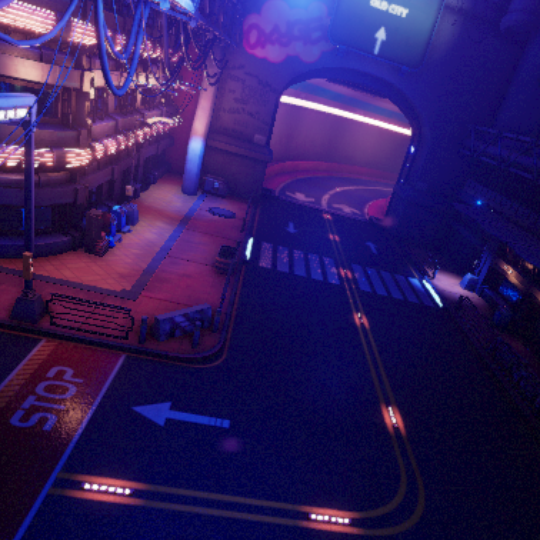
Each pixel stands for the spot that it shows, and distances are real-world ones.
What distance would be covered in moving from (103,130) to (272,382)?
51.2 feet

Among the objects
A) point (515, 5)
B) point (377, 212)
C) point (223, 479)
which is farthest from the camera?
point (377, 212)

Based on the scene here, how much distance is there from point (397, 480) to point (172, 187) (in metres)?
29.8

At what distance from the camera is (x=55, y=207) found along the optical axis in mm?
21813

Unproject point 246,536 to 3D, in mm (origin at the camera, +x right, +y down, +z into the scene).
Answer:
(-547, 6420, 10479)

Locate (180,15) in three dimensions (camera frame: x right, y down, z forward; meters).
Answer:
(-3.25, -9.58, 19.09)

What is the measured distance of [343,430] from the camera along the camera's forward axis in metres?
14.8

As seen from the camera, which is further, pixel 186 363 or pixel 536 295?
pixel 536 295

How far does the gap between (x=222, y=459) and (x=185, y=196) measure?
26.4 m

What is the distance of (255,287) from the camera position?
79.0 ft

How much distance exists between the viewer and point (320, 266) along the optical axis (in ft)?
97.2

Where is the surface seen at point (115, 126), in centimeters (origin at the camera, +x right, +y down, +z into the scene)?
(-790, -730, 2591)

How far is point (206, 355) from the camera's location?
17.0 meters

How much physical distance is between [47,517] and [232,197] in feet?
103

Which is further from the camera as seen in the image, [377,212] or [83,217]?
[377,212]

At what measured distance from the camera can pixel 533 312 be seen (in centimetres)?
2534

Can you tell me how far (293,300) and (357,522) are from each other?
13336mm

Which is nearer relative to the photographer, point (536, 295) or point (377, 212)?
point (536, 295)

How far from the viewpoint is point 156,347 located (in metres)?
16.8

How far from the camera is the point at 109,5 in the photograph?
77.4ft

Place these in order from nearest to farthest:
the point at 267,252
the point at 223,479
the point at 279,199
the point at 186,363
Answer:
the point at 223,479
the point at 186,363
the point at 267,252
the point at 279,199

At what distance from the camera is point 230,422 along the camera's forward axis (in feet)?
46.4

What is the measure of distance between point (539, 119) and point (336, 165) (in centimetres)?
3624
